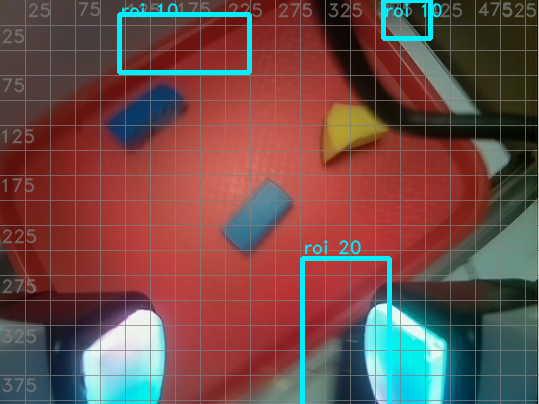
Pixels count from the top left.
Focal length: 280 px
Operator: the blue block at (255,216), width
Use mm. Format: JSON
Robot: {"value_mm": 31}
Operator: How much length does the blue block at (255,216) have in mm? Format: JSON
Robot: {"value_mm": 61}
